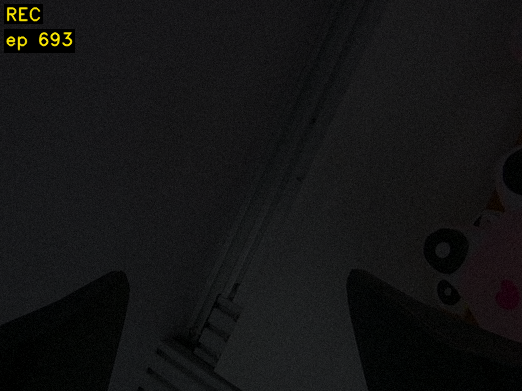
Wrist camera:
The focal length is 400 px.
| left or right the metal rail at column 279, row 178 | right |
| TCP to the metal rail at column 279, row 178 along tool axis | 30.0 cm |
